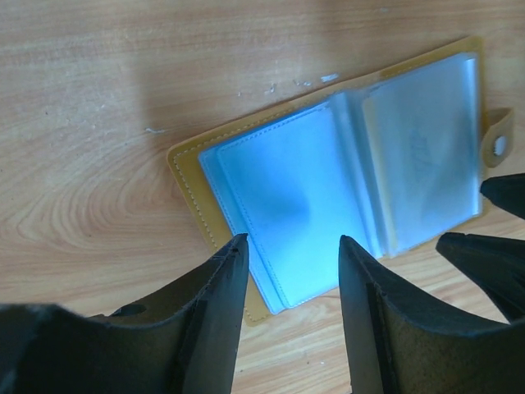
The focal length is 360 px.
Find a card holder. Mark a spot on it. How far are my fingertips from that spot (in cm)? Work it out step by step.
Where the fingertips would meet: pixel (292, 242), depth ~ 14.9 cm
Card holder: pixel (351, 163), depth ~ 16.8 cm
Forward = object depth - fingertip depth = 16.8 - 14.9 = 1.9 cm
Right of the fingertips ~ 2.8 cm
Down from the fingertips ~ -3.5 cm
Straight-line distance = sqrt(forward**2 + right**2 + down**2) = sqrt(1.9**2 + 2.8**2 + (-3.5)**2) = 4.9 cm
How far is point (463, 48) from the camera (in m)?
0.17
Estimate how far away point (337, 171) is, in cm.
16.7
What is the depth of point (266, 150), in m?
0.15
